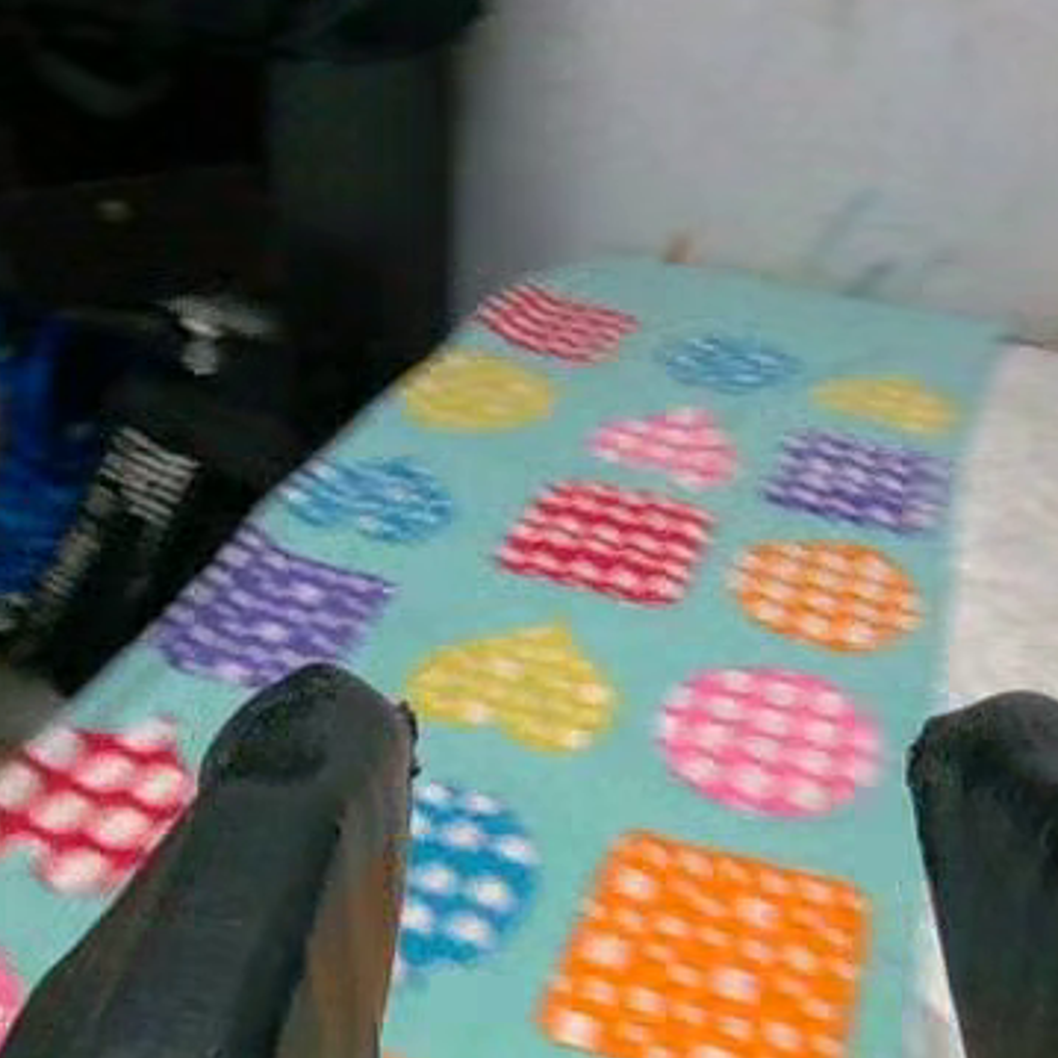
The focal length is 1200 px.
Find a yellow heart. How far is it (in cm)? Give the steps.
Position in the image: (529, 685)
Endpoints: (433, 655), (612, 705)
Size in the image = sqrt((612 - 433)^2 + (705 - 655)^2) = 186 px
Actual size: about 11.6 cm
Depth = focal length * actual size / size in the image = 1200 * 11.6 / 186 = 74.8 cm
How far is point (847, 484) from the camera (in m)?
0.94
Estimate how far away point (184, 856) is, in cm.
7.0
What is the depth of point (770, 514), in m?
0.90
